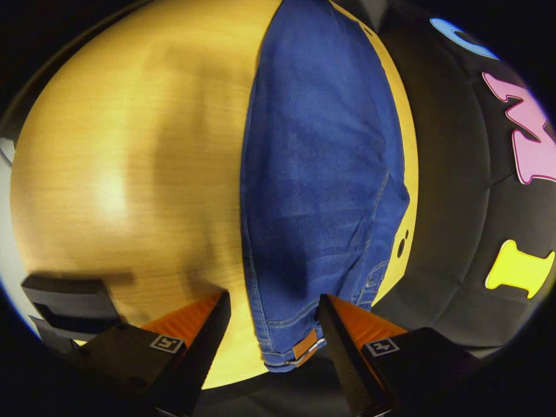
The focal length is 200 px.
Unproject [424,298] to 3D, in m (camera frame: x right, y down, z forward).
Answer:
(0.454, 0.308, 0.417)

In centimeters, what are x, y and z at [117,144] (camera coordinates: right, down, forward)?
(-8.3, -3.9, 7.1)

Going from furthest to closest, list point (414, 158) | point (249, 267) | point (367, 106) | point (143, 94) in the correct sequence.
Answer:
point (414, 158) → point (367, 106) → point (249, 267) → point (143, 94)

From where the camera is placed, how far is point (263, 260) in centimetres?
12.5

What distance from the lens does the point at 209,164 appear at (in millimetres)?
107

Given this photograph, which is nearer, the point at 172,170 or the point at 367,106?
the point at 172,170

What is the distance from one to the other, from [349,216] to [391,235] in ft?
0.61

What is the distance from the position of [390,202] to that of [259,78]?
22.6 cm

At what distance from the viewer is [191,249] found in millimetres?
104

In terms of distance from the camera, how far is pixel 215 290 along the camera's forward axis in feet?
0.38

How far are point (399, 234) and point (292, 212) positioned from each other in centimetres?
33.2

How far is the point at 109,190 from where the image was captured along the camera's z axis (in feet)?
0.24

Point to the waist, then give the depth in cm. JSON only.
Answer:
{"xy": [288, 336], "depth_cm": 13.2}

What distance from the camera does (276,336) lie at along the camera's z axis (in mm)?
126

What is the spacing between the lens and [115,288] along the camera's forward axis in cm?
7.4

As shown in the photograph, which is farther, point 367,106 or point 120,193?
point 367,106

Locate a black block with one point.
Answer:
[70,299]

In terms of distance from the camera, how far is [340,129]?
0.16 m

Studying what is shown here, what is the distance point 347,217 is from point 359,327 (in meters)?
0.11
